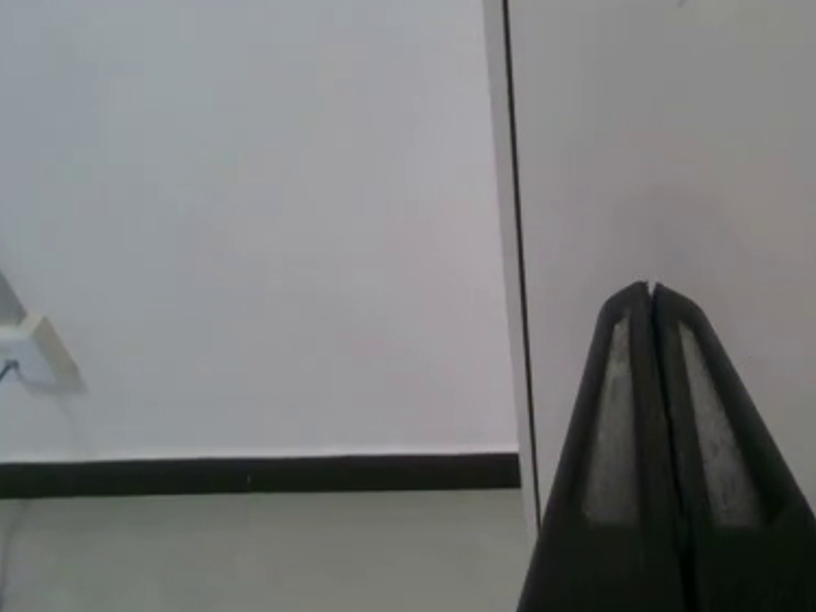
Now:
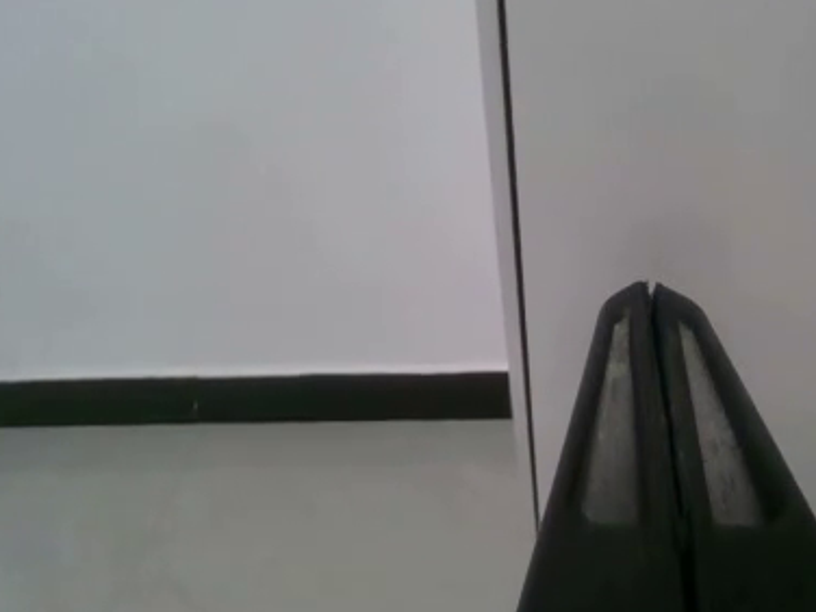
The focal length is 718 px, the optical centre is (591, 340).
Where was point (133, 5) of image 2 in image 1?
[219, 188]
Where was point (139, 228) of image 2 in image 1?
[212, 345]
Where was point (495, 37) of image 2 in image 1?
[521, 320]
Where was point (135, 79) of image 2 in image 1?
[217, 239]
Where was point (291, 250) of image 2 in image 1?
[337, 361]
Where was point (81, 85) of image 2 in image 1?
[173, 243]
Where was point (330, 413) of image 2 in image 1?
[365, 484]
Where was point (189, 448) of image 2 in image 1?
[244, 515]
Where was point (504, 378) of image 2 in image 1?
[514, 457]
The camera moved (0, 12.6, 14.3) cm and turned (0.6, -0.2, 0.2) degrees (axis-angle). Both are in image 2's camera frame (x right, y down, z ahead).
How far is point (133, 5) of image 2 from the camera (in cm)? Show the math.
Same point in image 1: (219, 188)
Lens distortion: small
Corrected for the turn = (219, 188) rotated by (-0.6, 0.2, -0.2) degrees = (222, 197)
Disparity in y = 197 - 5 = 192 px
Pixels from centre = 197 - 340 = -143 px
Depth = (focal length * move down - pixels from centre * move ahead) / disparity = (718 * 12.6 - (-143) * 14.3) / 192 = (9046.8 - (-2044.9)) / 192 = 11091.7 / 192 = 57.8 cm
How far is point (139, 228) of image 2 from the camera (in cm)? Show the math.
Same point in image 1: (212, 345)
Lens distortion: small
Corrected for the turn = (212, 345) rotated by (-0.6, 0.2, -0.2) degrees = (215, 354)
Disparity in y = 354 - 228 = 126 px
Pixels from centre = 354 - 340 = 14 px
Depth = (focal length * move down - pixels from centre * move ahead) / disparity = (718 * 12.6 - 14 * 14.3) / 126 = (9046.8 - 200.2) / 126 = 8846.6 / 126 = 70.2 cm
